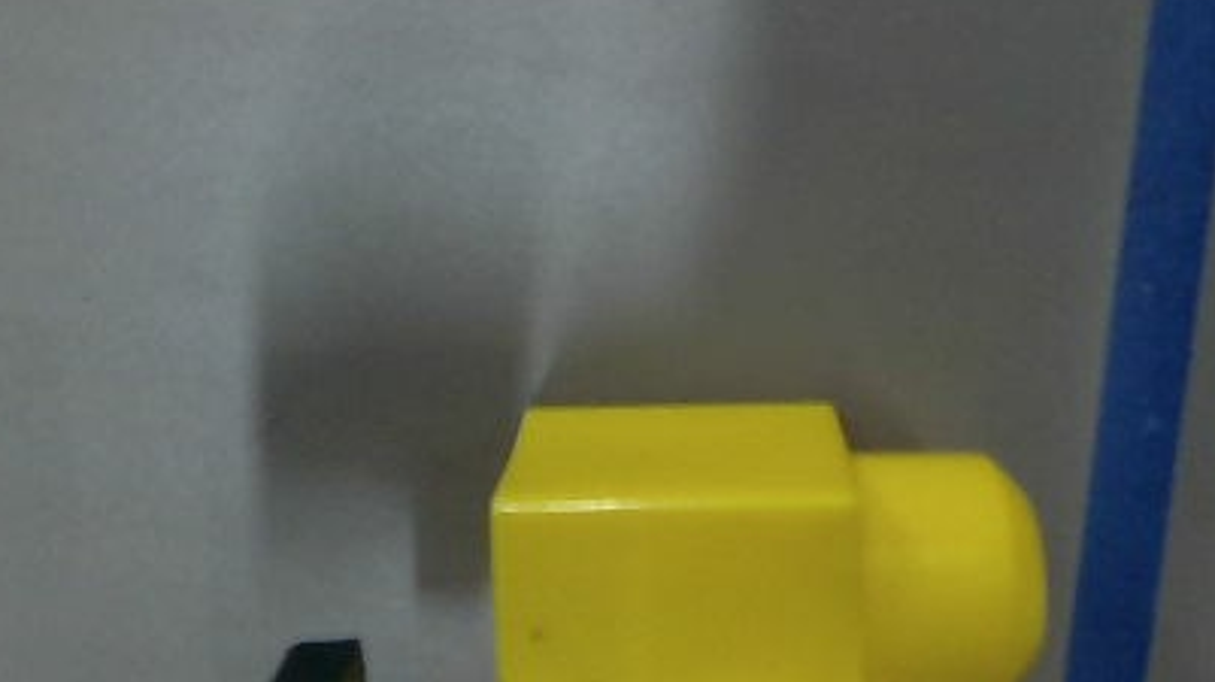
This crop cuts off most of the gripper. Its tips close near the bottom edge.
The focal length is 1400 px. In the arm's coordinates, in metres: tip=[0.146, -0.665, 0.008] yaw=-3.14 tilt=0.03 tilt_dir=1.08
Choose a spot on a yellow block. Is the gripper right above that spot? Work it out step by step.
Yellow block: pixel (719, 668)
Going straight down, the gripper lands at: (804, 659)
Gap right in the picture ≈ -0.010 m
Gap up in the picture ≈ 0.008 m
Picture right, in the arm's axes = (cos(yaw), sin(yaw)) = (cos(-3.14), sin(-3.14)) = (-1.000, -0.002)
Picture up, in the arm's axes = (-sin(yaw), cos(yaw)) = (0.002, -1.000)
Move = gap right * picture right + gap up * picture up = -0.010 * (-1.000, -0.002) + 0.008 * (0.002, -1.000) = (0.010, -0.008) m
Goal = tip + move = (0.146, -0.665) + (0.010, -0.008) = (0.156, -0.673) m
Length of the move = sqrt(0.010^2 + (-0.008)^2) = 0.013 m
Lined up (within 0.02 m)? 0.013 < 0.02, so yes
